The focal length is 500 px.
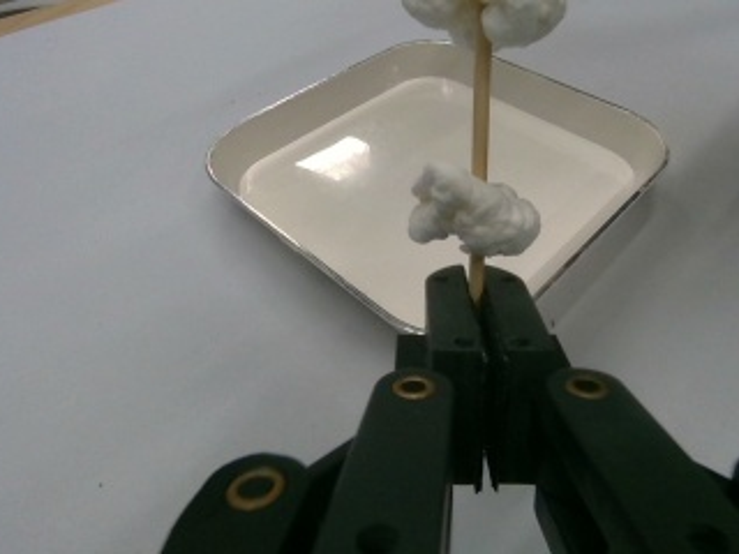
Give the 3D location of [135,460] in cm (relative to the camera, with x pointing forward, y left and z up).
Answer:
(14.8, 6.6, -5.2)

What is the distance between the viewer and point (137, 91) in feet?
0.94

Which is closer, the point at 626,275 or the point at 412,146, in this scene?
the point at 626,275

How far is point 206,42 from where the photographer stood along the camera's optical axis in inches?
12.61

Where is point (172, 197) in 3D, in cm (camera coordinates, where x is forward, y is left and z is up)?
(22.4, 8.4, 3.4)

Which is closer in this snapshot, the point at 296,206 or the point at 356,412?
the point at 356,412

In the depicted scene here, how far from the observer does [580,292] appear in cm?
17.2

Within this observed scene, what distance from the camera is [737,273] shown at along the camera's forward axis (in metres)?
0.17

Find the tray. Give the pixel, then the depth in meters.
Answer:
(275, 123), 0.231 meters

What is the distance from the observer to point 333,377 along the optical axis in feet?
0.52

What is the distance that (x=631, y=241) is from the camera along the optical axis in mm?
185

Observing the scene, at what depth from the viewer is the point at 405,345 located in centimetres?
8.8

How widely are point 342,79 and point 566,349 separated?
0.550 feet

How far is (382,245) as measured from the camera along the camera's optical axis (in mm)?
192

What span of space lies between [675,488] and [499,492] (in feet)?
0.30

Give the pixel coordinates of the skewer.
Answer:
(481, 109)

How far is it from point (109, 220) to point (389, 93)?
14.5 cm

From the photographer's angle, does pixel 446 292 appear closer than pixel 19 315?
Yes
